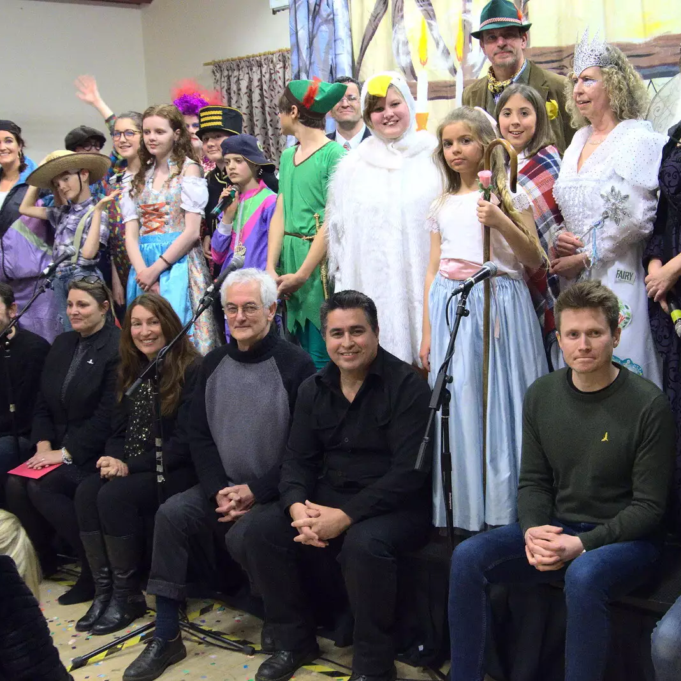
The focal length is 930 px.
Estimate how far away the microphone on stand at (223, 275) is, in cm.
361.7
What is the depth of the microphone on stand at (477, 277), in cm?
283.0
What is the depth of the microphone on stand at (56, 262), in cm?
442.6
